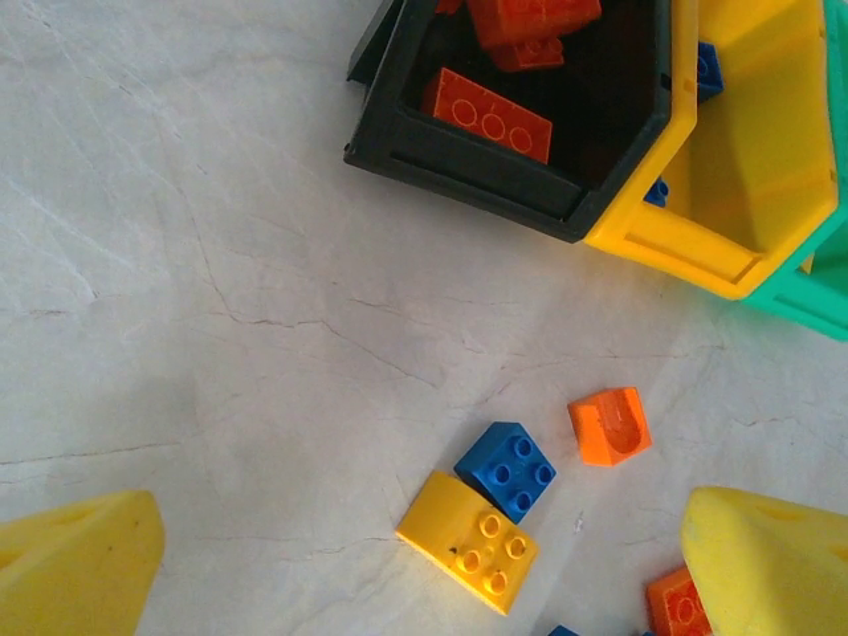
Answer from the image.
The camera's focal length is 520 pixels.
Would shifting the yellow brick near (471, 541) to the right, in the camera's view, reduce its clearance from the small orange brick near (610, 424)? yes
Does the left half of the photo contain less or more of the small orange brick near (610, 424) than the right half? less
